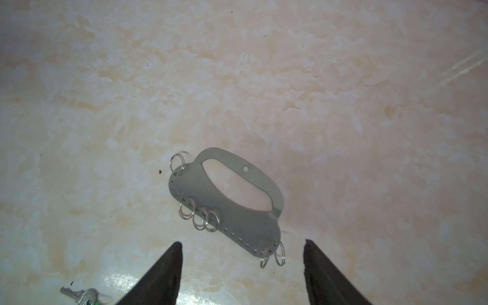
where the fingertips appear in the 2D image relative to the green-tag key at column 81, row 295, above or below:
above
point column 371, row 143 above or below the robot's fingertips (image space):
above
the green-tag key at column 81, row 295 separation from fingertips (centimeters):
21.7
